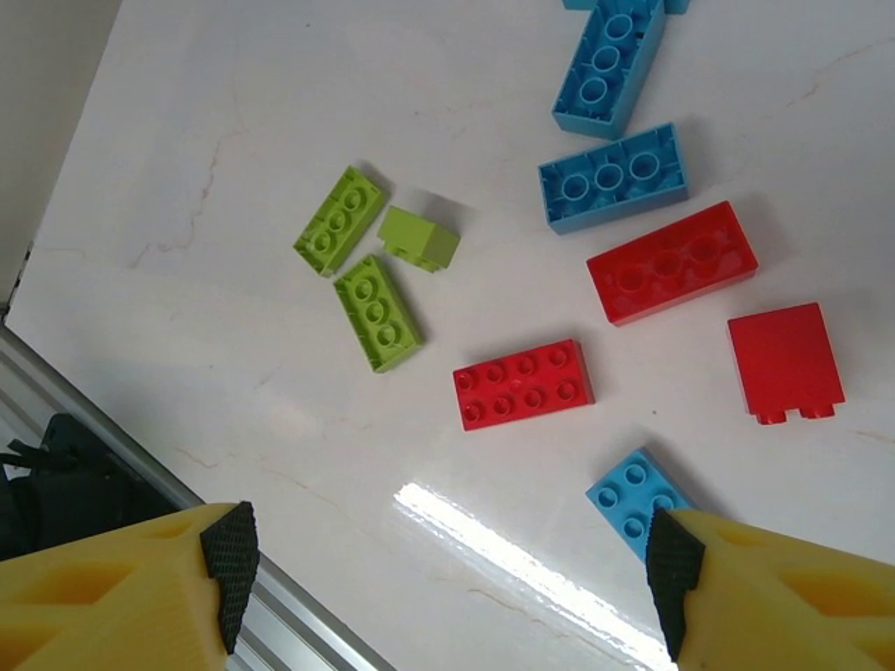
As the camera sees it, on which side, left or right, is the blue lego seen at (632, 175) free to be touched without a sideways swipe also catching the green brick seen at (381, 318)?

right

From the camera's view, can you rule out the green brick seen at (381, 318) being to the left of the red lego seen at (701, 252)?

no

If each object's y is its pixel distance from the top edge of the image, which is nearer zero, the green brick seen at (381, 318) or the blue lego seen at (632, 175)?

the blue lego

